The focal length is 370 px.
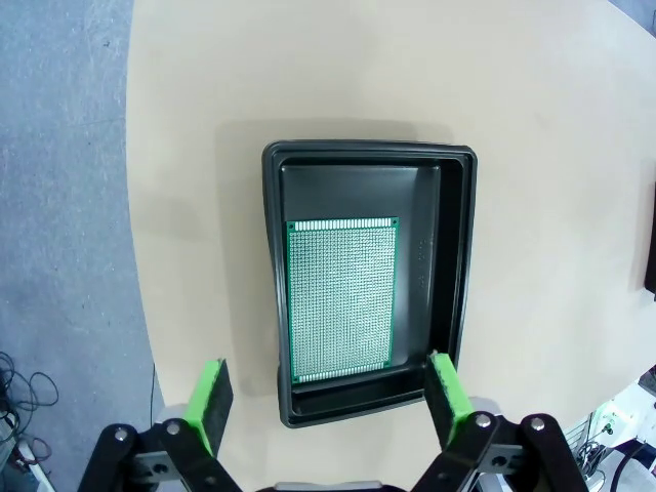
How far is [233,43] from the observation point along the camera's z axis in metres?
0.200

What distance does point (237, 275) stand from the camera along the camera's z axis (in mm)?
234

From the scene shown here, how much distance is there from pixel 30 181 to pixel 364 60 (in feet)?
3.741

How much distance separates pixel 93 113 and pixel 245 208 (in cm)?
99.2

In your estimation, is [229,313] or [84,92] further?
[84,92]

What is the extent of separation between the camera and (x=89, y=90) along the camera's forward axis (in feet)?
2.825

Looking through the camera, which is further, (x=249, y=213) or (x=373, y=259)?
(x=373, y=259)

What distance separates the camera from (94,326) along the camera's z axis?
1.016 meters

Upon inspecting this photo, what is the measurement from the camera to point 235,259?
232 millimetres

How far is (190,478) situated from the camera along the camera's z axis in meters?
0.076

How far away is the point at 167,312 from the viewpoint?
0.741 ft

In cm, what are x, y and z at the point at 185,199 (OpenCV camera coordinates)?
(-8.8, -3.2, 21.4)

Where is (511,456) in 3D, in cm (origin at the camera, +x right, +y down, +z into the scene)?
(5.4, 6.0, 8.8)

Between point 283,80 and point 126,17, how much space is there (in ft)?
3.406

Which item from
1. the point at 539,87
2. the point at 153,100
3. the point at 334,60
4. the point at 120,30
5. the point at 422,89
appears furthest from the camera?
the point at 120,30

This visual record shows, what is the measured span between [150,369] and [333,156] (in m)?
1.167

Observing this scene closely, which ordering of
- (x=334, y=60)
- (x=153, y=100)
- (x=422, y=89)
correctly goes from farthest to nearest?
(x=422, y=89)
(x=334, y=60)
(x=153, y=100)

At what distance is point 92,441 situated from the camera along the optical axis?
108.8 cm

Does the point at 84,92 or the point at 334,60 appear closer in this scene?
the point at 334,60

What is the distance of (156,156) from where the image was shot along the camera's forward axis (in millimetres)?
203

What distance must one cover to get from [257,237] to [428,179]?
0.123 m

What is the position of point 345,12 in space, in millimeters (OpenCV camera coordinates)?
(12, -162, 215)
